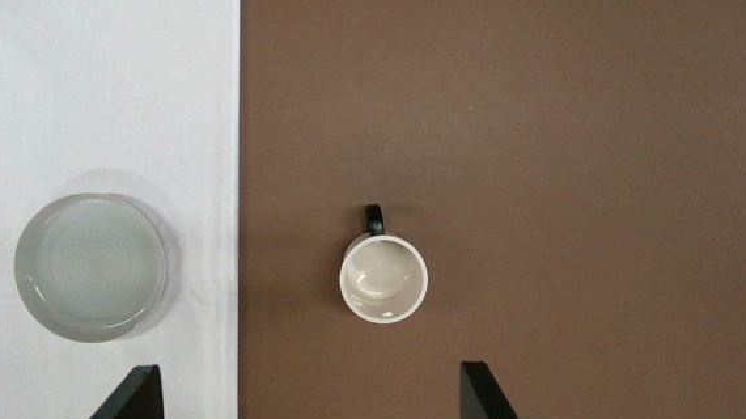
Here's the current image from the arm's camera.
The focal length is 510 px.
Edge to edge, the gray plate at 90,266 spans 0.19 metres.
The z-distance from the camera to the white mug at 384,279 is 0.62 metres.
